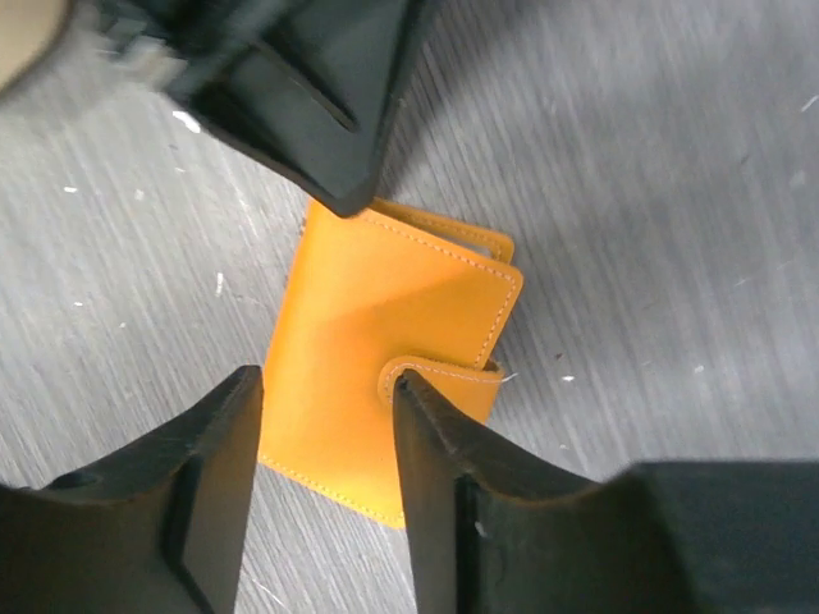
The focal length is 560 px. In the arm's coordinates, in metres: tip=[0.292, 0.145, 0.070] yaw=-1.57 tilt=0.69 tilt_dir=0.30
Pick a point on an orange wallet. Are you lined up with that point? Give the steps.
Orange wallet: pixel (399, 297)
Where the gripper would land if lowered vertically: (355, 339)
Offset right in the image ≈ 0.015 m
Offset up in the image ≈ 0.016 m
Image right, in the arm's axes = (cos(yaw), sin(yaw)) = (cos(-1.57), sin(-1.57)) = (0.001, -1.000)
Image up, in the arm's axes = (-sin(yaw), cos(yaw)) = (1.000, 0.001)
Move = offset right * image right + offset up * image up = 0.015 * (0.001, -1.000) + 0.016 * (1.000, 0.001) = (0.016, -0.015) m
Target = tip + move = (0.292, 0.145) + (0.016, -0.015) = (0.308, 0.130) m
Distance to move = sqrt(0.016^2 + (-0.015)^2) = 0.022 m
Lined up (within 0.02 m)? 0.022 >= 0.02, so no
